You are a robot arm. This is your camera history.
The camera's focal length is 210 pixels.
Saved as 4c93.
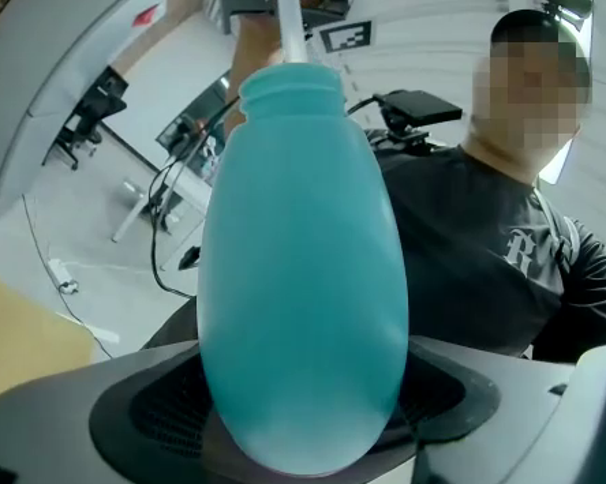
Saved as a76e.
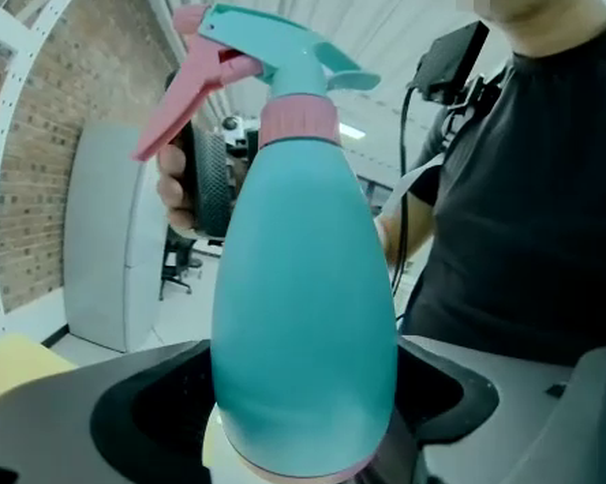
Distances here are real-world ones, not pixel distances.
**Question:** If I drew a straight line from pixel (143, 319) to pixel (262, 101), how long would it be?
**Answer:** ~3.42 meters

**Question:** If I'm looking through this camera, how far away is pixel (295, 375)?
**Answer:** ~0.06 meters

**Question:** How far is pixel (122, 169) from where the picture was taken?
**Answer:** ~0.91 meters

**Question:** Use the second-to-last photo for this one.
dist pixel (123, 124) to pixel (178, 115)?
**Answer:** ~0.95 meters

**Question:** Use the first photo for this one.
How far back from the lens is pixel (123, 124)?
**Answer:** ~2.48 meters

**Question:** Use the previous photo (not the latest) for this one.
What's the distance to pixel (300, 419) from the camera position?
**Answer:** ~0.06 meters

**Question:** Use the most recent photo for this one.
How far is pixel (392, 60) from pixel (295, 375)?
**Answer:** ~2.51 meters

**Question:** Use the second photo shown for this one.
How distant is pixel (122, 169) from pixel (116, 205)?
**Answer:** ~0.21 meters

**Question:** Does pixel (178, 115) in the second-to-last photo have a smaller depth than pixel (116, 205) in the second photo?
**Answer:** no

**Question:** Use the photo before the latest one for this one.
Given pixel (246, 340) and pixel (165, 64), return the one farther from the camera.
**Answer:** pixel (165, 64)

